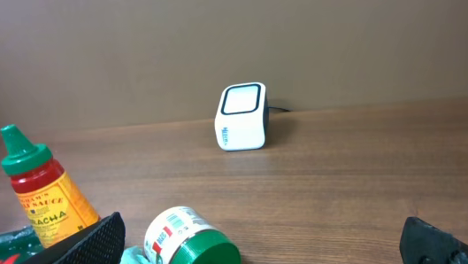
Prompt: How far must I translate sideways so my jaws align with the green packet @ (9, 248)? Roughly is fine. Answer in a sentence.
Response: With respect to the gripper tips, the lateral displacement of the green packet @ (9, 248) is 322 mm to the left.

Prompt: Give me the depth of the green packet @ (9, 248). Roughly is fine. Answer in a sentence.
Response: The z-distance from the camera to the green packet @ (9, 248) is 360 mm.

